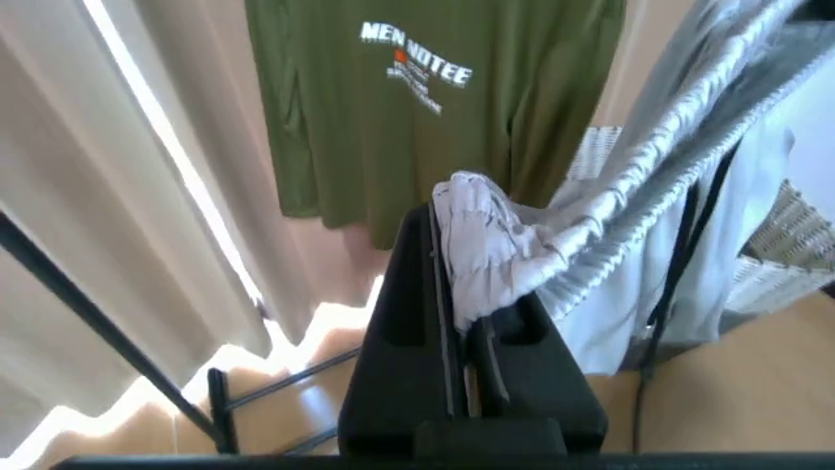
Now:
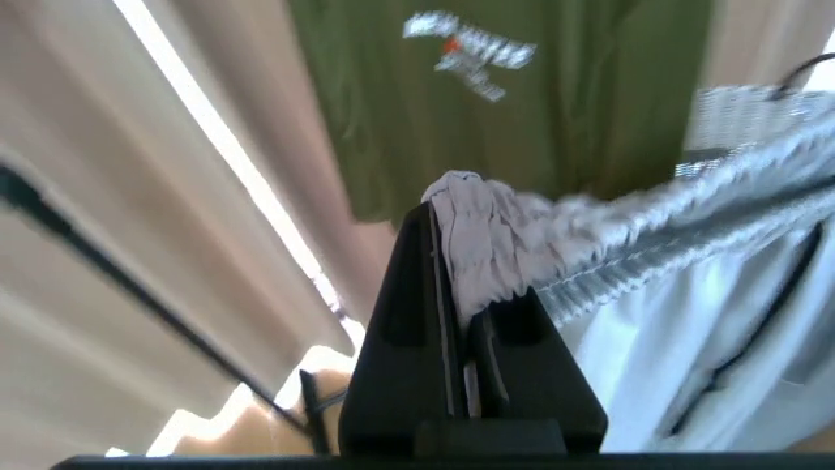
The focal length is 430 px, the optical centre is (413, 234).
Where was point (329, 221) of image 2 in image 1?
[259, 212]
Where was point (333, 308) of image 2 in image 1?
[254, 305]
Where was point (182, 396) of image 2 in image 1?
[65, 389]
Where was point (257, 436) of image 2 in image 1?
[156, 436]
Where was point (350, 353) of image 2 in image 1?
[265, 353]
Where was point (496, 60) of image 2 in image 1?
[442, 76]
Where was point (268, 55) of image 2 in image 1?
[216, 36]
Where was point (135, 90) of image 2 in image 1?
[62, 47]
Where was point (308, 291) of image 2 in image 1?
[231, 285]
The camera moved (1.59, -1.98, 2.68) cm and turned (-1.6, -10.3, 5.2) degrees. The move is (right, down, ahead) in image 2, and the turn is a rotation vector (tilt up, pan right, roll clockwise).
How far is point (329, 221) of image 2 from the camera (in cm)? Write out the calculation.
In image 1: (259, 212)
Lens distortion: small
Without the rotation = (259, 212) rotated by (1.6, 10.3, -5.2) degrees = (340, 211)
Disparity in x = 340 - 329 = 11 px
Pixels from centre = 340 - 413 = -73 px
Depth = (focal length * move right - pixels from centre * move ahead) / disparity = (430 * 1.59 - (-73) * 2.68) / 11 = (683.7 - (-195.64)) / 11 = 879.34 / 11 = 79.9 cm
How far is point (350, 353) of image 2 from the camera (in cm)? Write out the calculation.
In image 1: (265, 353)
Lens distortion: small
Without the rotation = (265, 353) rotated by (1.6, 10.3, -5.2) degrees = (358, 344)
Disparity in y = 344 - 353 = -9 px, too small to triangulate
Depth ~ 108.2 cm
